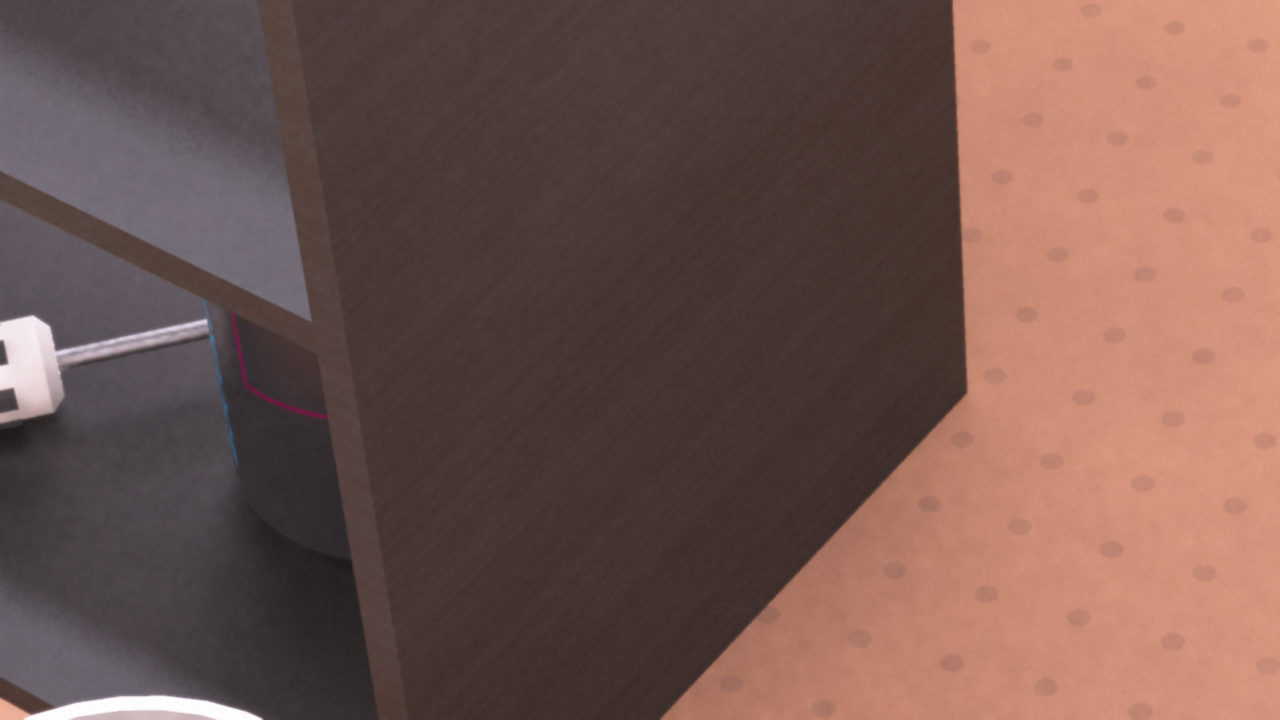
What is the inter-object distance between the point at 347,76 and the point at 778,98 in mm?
144

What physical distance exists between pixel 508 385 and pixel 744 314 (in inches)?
3.10

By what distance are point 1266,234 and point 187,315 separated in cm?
23.7

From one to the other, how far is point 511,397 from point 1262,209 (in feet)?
0.834

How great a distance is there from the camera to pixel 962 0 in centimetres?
112.7

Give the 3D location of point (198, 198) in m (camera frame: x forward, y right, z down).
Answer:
(0.851, -0.078, -0.028)

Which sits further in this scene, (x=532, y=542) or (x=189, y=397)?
(x=189, y=397)

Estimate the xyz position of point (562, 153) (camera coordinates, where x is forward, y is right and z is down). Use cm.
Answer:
(85.7, -1.4, -3.7)

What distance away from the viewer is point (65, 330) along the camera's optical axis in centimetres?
105.8

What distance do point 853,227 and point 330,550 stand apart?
0.129m

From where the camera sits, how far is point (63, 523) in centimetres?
101.6

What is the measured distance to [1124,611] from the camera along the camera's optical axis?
986mm

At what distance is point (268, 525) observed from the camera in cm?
101.1

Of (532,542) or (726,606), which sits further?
(726,606)

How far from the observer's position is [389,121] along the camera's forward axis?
807 millimetres

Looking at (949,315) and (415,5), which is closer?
(415,5)

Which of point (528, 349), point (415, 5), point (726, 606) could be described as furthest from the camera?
point (726, 606)

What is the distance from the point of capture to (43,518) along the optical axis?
1017 millimetres

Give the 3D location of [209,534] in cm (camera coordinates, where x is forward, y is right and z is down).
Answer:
(101.0, -9.0, 3.6)

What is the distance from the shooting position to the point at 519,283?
2.829 ft

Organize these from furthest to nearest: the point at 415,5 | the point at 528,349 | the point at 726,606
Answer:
the point at 726,606
the point at 528,349
the point at 415,5

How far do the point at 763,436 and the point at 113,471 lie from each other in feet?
0.492

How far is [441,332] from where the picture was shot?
847mm
